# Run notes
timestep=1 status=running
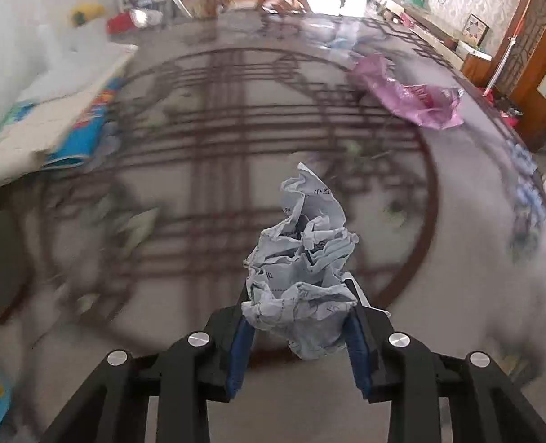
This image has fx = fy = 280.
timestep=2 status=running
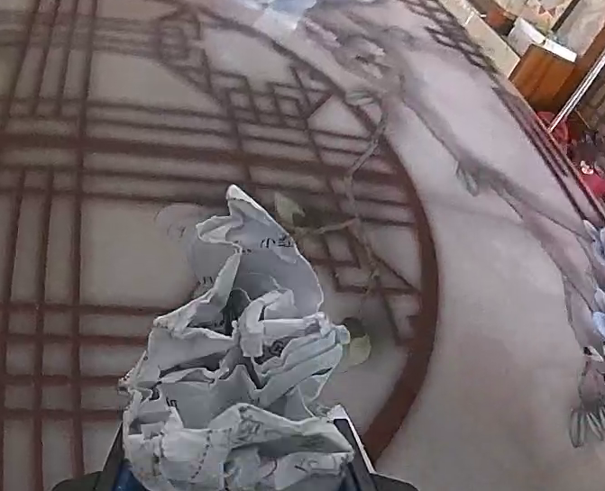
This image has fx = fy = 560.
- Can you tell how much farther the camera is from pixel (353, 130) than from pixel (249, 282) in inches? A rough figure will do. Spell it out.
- ten inches
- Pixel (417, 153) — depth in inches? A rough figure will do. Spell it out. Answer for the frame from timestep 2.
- fifteen inches
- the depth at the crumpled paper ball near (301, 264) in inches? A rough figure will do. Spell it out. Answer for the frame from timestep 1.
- four inches
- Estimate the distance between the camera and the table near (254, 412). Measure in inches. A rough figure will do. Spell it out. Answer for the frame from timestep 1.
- five inches
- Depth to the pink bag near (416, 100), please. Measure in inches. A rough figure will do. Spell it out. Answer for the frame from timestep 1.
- ten inches
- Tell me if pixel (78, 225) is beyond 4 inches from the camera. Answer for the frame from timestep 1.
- yes
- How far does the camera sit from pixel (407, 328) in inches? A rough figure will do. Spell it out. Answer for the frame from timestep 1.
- six inches
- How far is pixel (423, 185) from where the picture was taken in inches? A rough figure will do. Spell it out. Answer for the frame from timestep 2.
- fourteen inches
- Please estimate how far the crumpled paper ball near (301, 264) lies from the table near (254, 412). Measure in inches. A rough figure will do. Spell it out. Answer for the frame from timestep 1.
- four inches
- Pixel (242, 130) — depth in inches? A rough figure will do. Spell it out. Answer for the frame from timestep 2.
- twelve inches
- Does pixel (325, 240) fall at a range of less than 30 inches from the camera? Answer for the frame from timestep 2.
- yes
